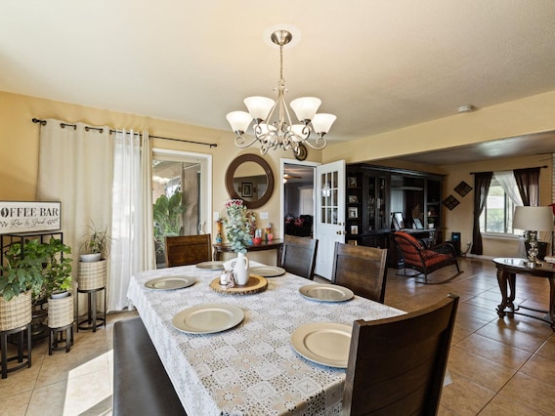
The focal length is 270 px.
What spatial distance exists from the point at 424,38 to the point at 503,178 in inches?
244

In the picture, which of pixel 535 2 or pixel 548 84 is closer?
pixel 535 2

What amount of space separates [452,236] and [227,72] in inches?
280

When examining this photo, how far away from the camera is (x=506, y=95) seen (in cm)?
263

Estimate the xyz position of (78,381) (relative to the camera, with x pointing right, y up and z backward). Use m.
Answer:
(-1.44, -1.26, -1.96)

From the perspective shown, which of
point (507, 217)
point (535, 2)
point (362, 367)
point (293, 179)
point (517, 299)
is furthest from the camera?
point (293, 179)

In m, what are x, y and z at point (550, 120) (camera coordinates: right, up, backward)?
(2.51, 0.80, -2.57)

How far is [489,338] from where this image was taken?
2.69 meters

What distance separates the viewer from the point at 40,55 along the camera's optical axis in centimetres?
194

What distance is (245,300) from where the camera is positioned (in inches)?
61.8

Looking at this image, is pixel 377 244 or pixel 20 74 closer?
pixel 20 74

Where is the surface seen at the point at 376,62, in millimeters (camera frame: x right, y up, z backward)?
(737, 1083, -2060)

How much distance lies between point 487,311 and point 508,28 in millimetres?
3124

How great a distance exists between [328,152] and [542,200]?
15.5 ft

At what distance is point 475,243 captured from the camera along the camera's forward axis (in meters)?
6.71

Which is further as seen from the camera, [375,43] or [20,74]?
[20,74]

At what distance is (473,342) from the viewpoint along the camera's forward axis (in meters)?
2.61

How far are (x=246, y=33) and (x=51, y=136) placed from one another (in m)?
2.35

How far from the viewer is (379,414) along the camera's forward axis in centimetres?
74

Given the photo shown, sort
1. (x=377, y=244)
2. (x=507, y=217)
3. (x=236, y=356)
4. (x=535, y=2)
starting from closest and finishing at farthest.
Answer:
1. (x=236, y=356)
2. (x=535, y=2)
3. (x=377, y=244)
4. (x=507, y=217)

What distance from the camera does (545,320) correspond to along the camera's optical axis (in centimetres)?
299

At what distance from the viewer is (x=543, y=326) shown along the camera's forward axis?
115 inches

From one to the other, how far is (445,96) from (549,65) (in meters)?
0.71
